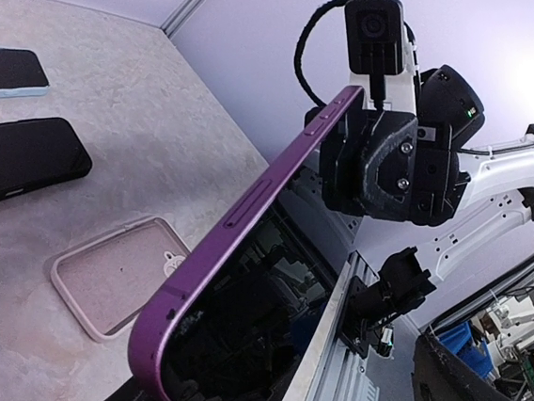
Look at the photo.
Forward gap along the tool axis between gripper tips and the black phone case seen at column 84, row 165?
About 20.3 cm, forward only.
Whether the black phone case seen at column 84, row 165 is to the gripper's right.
No
